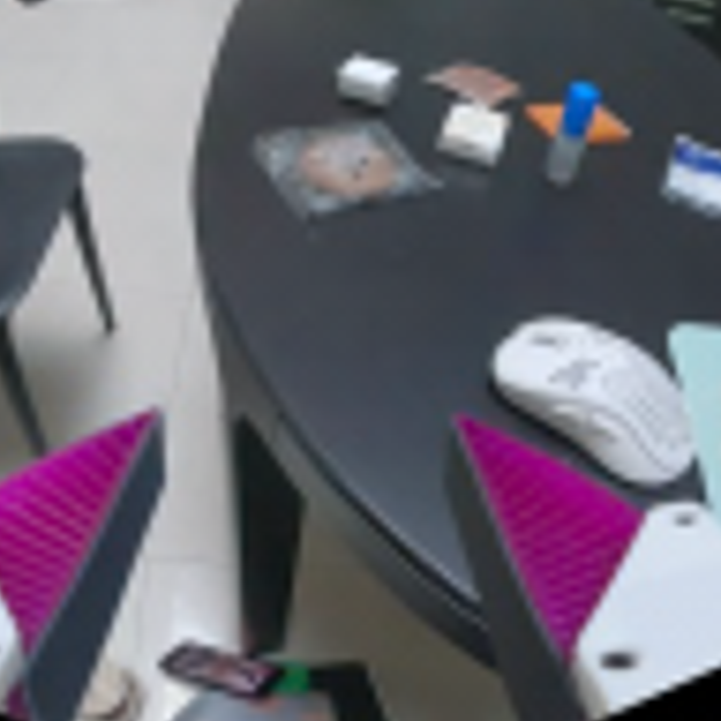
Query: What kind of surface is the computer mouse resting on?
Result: It is resting on a dark table with a curved edge.
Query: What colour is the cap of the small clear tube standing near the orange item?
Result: The cap is blue.
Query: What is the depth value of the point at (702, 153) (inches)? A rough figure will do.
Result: 23 in.
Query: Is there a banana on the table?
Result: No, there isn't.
